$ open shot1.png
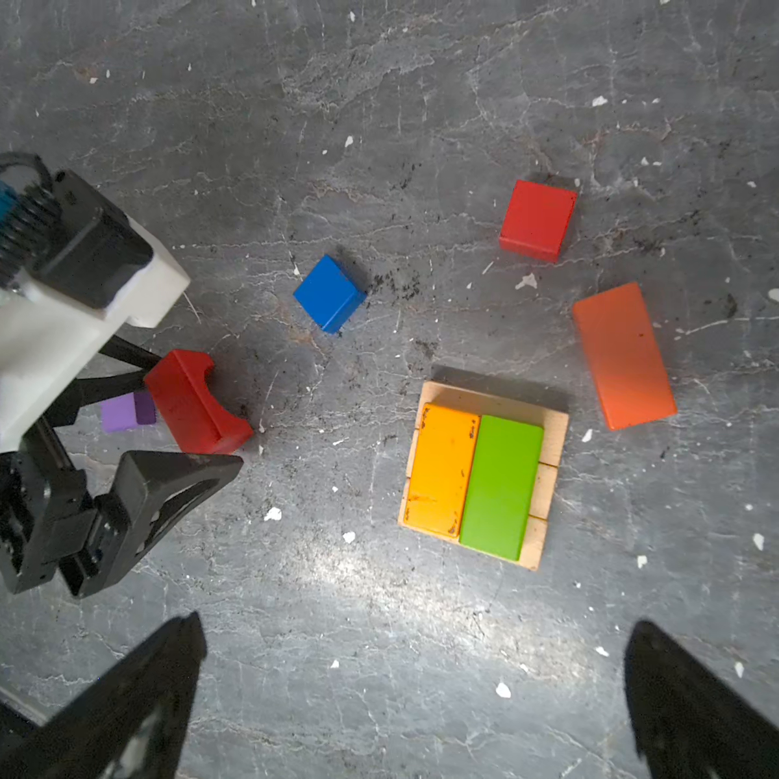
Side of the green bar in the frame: right.
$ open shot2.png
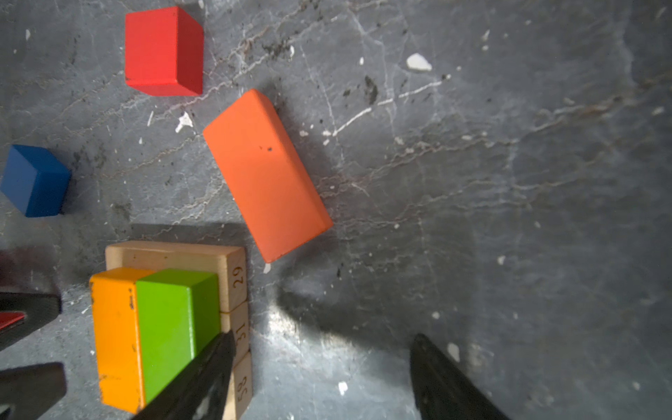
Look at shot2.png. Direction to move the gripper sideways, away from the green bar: right.
